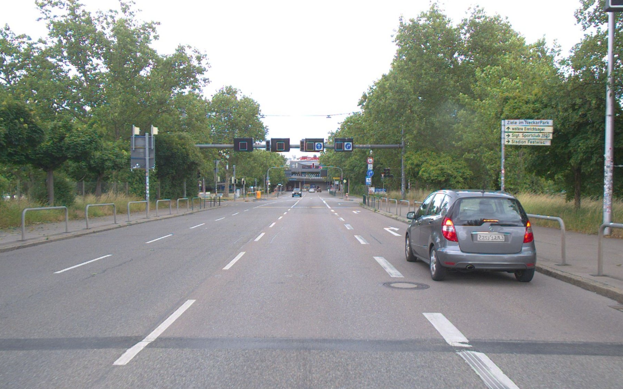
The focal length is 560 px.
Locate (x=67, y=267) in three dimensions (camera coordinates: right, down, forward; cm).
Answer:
(-492, 140, 1135)

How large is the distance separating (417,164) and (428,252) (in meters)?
35.1

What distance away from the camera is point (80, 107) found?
3980cm

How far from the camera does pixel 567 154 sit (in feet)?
69.9

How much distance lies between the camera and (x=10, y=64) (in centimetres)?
4178

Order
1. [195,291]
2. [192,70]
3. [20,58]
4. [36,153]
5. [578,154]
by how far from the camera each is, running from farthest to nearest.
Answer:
[20,58]
[192,70]
[36,153]
[578,154]
[195,291]

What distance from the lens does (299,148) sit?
53986mm

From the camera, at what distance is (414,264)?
1149 cm

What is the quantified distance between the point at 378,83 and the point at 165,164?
65.3 ft

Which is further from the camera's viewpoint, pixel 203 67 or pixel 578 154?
pixel 203 67

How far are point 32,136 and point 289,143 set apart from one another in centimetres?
3388

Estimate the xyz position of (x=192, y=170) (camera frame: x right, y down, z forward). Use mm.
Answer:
(-10796, -2043, 50758)

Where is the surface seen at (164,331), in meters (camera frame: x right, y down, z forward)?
(-1.61, 1.43, 6.19)

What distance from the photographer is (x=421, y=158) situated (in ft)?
147

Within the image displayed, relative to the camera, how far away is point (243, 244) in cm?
1542

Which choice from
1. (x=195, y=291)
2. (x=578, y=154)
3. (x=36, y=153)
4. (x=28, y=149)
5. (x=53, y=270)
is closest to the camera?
(x=195, y=291)

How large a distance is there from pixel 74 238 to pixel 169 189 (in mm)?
31887

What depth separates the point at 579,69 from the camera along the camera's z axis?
17153mm

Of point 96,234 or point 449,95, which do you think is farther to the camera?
point 449,95

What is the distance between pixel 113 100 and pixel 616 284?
32207 millimetres

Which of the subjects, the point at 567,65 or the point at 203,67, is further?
the point at 203,67

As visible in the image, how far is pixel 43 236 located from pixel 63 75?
2806 centimetres

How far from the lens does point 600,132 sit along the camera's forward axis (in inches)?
771
